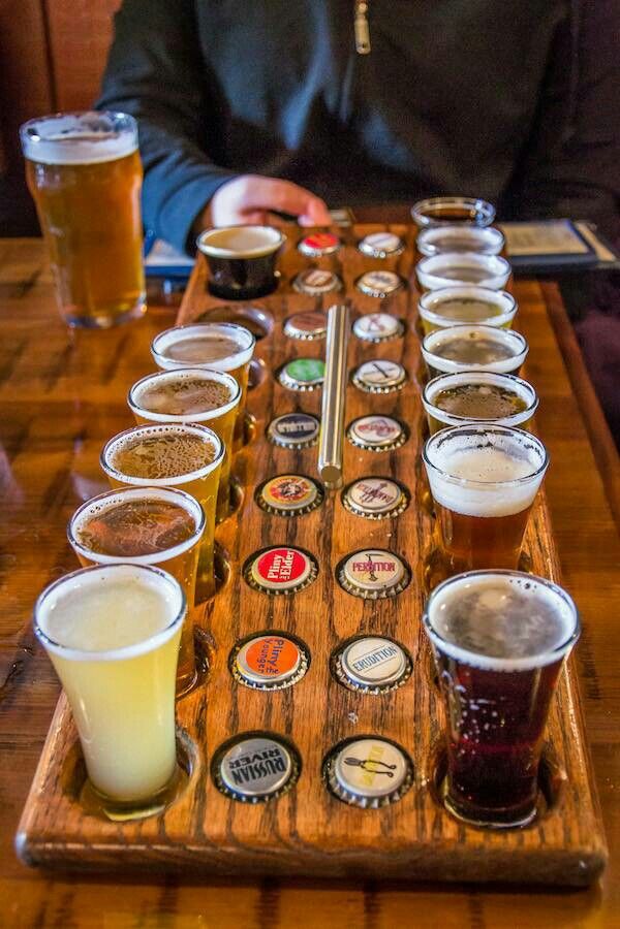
What's the depth of the spot at pixel (x=251, y=527) in this frame? Answer in a sentence.
Answer: The depth is 69.0 cm.
Where along the depth axis is the bottle cap at (x=368, y=772), counting from the camera? Tell me briefly.
Answer: Somewhere near 55.2 cm.
Quick sanity check: the spot at pixel (x=383, y=685) more than 50 cm out from the camera? Answer yes or no.
Answer: yes
